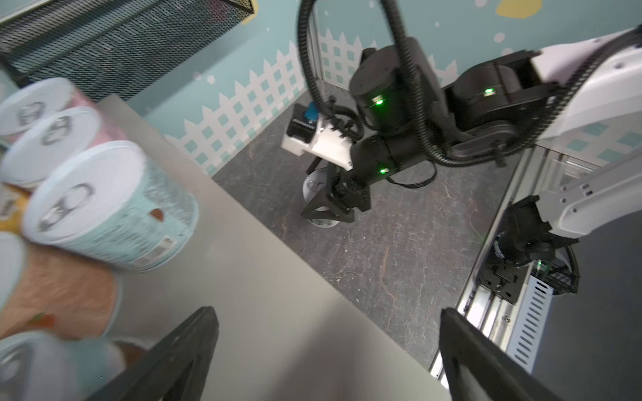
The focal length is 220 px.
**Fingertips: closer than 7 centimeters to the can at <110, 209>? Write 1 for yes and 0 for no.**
0

